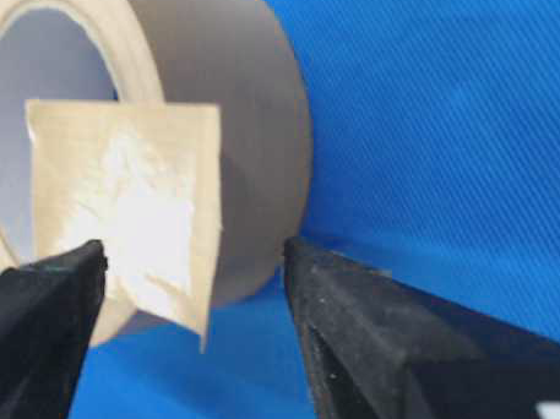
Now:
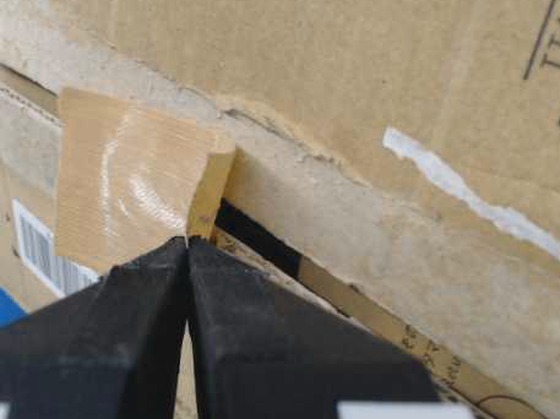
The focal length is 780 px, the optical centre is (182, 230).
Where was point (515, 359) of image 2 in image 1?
out of view
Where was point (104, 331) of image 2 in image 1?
on the gripper
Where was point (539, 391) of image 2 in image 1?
out of view
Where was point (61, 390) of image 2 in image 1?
on the gripper
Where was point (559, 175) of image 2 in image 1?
out of view
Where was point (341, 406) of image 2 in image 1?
on the gripper
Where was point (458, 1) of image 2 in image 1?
out of view
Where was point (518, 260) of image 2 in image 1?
out of view
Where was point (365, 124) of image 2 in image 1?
out of view
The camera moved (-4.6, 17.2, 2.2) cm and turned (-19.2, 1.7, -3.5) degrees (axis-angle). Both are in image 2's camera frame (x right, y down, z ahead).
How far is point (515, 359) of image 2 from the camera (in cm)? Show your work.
Same point in image 1: out of view, so can't triangulate
Estimated depth ≈ 13.0 cm
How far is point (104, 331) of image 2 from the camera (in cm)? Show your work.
Same point in image 1: it moves with the camera, so can't triangulate
Estimated depth ≈ 8.8 cm
